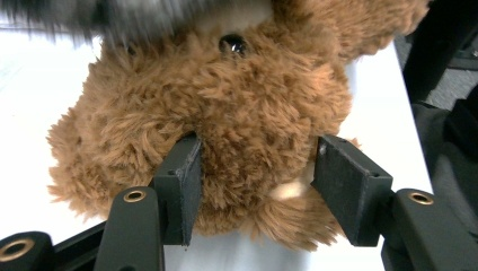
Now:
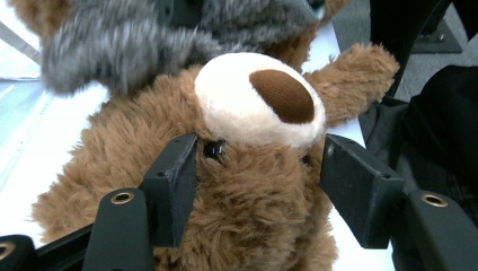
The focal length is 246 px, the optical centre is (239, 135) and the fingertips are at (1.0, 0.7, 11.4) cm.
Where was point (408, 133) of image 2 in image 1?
[454, 134]
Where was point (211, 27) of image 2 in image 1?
out of view
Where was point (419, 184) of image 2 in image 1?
[460, 184]
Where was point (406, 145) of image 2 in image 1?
[447, 145]
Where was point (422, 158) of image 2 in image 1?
[464, 159]
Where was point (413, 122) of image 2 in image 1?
[460, 123]
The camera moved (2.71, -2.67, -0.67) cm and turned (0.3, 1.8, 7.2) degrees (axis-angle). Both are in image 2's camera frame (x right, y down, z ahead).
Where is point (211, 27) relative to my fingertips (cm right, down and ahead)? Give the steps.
In image 1: out of view, so can't triangulate
Estimated depth ≈ 12.1 cm
Right of the camera = (x − centre x) × depth / focal length = (211 − 239) × 12.1 / 246 = -1.4 cm
Down from the camera = (y − centre y) × depth / focal length = (27 − 135) × 12.1 / 246 = -5.3 cm
From the fingertips = (right, down, depth) − fingertips = (-1.4, -5.3, 12.1) − (1.0, 0.7, 11.4) = (-2.4, -6.0, 0.7) cm
Between the fingers? no
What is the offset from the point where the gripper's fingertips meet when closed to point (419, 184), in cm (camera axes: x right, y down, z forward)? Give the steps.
In image 1: (460, 184)
Lens distortion: small
With the camera's turn undone = (460, 184) rotated by (-0.3, -1.8, -7.2) degrees = (451, 157)
Disparity in x = 451 − 419 = 32 px
Pixels from centre = 451 − 239 = 212 px
Depth = (focal length × move right − pixels from centre × move ahead) / disparity = (246 × 2.71 − 212 × (-0.67)) / 32 = (666.66 − (-142.04)) / 32 = 808.7 / 32 = 25.3 cm
Right of the camera ≈ 18.8 cm
Down from the camera ≈ 5.1 cm
From the fingertips = (right, down, depth) − fingertips = (18.8, 5.1, 25.3) − (1.0, 0.7, 11.4) = (17.8, 4.4, 13.9) cm
Between the fingers? no
